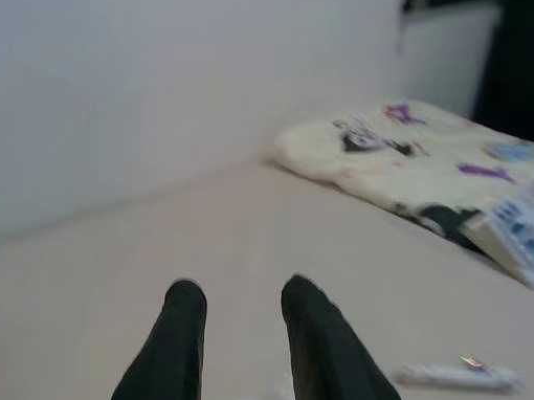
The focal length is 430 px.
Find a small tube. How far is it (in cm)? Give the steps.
Location: (454, 373)
Edges: (393, 375), (519, 380)
Size in the image = sqrt((519 - 393)**2 + (380 - 375)**2) = 126 px
Physical size ~ 15.3 cm
Distance from the camera = focal length * physical size / size in the image = 430 * 15.3 / 126 = 52.2 cm
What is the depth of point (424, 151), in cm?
105.6
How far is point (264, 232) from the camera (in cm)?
85.1
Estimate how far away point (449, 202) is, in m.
0.845
